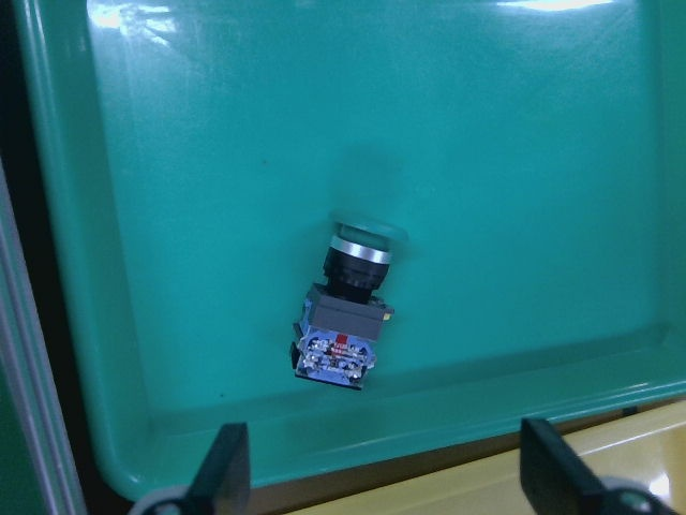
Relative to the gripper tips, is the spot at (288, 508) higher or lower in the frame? lower
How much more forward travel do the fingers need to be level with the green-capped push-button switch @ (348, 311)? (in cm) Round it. 6
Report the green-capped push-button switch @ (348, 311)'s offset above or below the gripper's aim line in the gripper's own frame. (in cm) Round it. 3 up
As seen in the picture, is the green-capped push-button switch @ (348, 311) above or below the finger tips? above
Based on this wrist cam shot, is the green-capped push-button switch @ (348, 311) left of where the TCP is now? yes
